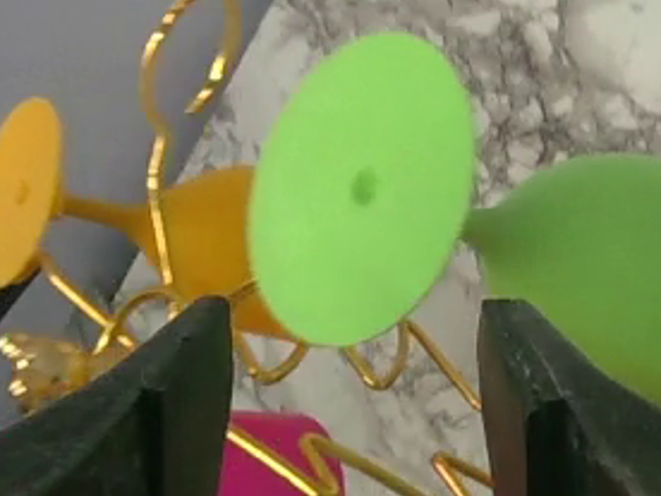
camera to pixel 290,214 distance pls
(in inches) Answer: 9.3 inches
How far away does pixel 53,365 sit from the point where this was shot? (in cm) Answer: 27.3 centimeters
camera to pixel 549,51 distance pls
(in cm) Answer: 57.9 centimeters
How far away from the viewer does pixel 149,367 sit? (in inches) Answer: 4.4 inches
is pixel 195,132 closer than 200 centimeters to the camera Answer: yes
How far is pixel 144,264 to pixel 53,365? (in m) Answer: 0.635 meters
